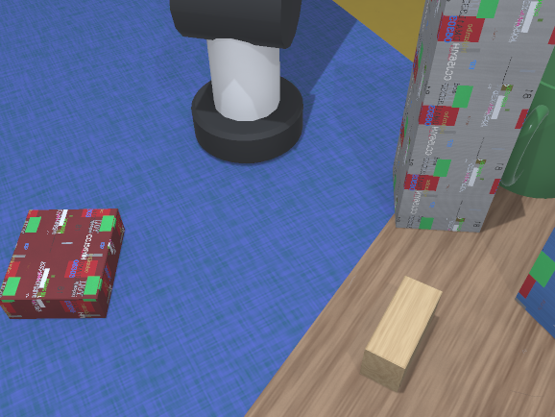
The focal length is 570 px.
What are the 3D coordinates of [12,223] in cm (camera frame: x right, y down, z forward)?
(-22.8, 1.3, 48.5)

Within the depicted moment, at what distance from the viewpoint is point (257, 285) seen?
43.8cm

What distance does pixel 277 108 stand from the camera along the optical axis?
1.734ft

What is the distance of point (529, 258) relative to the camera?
1.473ft

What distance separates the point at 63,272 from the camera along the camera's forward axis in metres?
0.415

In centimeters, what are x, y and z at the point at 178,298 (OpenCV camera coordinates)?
(-7.6, 6.9, 43.1)

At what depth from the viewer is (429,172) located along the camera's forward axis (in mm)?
423

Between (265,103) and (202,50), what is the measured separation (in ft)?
0.617

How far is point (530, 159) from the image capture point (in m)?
0.467

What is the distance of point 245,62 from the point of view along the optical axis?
47.2cm

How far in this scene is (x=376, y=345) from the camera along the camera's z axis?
36.0 cm

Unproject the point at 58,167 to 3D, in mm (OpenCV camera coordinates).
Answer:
(-205, -38, 531)

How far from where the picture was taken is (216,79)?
1.633 ft
